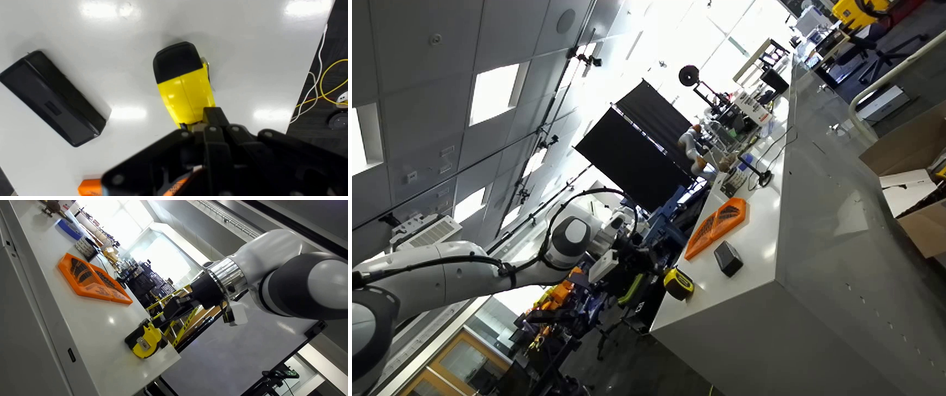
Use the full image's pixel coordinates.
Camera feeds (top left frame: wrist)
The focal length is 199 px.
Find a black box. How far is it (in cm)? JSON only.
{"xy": [52, 98], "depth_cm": 22.6}
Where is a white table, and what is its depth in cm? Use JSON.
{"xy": [244, 54], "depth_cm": 23.1}
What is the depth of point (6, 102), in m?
0.262
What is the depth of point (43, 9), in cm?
20.5
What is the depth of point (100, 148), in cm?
30.4
